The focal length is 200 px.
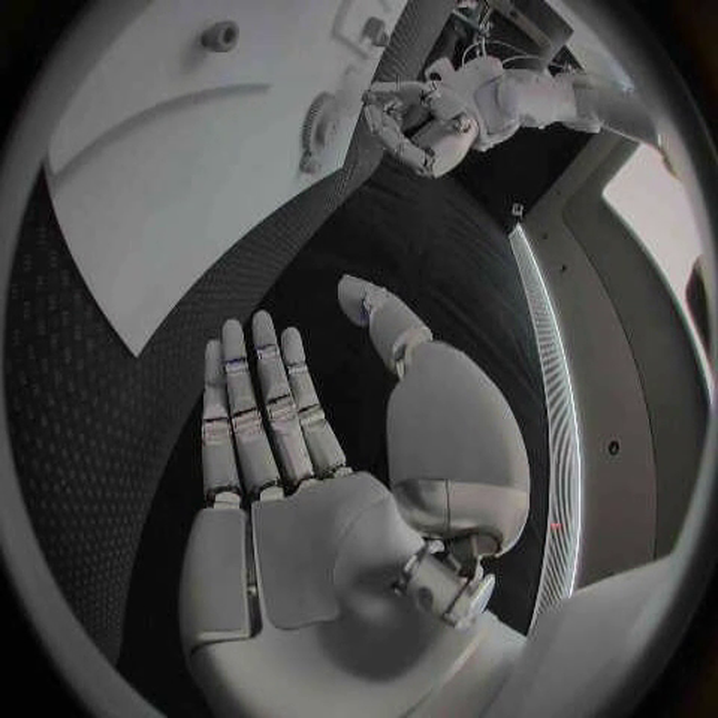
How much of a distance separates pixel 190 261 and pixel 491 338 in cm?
131.6

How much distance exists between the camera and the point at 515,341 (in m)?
1.113

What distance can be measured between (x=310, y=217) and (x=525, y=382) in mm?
1412

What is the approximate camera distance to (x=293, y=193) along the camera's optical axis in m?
0.215

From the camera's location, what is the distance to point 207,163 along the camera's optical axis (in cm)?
8.5

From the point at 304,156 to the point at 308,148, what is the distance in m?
0.012

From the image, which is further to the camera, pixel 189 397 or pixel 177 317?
pixel 189 397

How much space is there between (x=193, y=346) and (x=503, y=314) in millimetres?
1587

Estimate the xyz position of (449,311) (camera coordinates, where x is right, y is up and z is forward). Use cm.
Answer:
(50.8, 19.3, 98.0)

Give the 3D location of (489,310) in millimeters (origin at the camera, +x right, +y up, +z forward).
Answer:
(891, 246, 1120)

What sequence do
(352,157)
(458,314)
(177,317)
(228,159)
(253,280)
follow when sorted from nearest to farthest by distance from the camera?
(228,159)
(177,317)
(253,280)
(352,157)
(458,314)

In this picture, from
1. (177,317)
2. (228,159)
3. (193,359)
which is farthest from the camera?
(193,359)

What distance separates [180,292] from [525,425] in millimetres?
1396

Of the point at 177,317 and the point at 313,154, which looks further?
the point at 313,154

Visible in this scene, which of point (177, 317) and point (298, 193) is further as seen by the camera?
point (298, 193)

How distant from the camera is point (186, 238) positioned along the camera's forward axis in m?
0.102

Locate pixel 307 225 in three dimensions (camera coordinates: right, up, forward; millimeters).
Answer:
(-84, 195, 333)

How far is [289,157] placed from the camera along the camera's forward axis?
0.535 feet

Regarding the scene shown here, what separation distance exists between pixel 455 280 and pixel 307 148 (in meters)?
1.133

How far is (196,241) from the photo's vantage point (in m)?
0.115

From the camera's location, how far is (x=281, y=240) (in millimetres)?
271

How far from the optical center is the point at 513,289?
4.412ft

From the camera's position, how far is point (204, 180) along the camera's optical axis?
0.091 m
